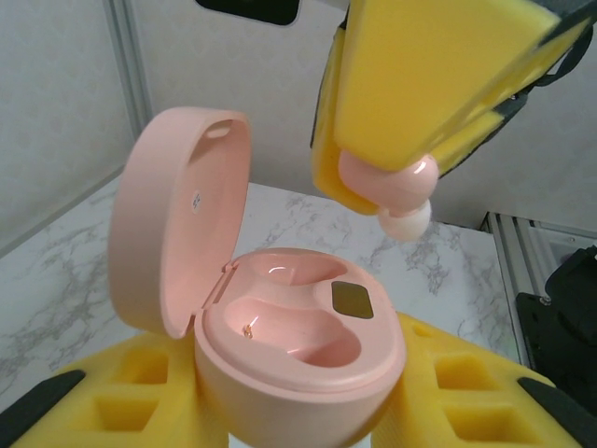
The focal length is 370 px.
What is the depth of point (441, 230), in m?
0.631
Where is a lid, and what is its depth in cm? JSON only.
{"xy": [162, 196], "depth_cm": 6.1}
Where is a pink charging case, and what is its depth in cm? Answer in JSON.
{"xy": [268, 313], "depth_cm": 7.8}
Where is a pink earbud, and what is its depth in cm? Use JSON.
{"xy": [401, 193], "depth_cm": 7.3}
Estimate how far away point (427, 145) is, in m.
0.068
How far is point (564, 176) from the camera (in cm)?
61.0
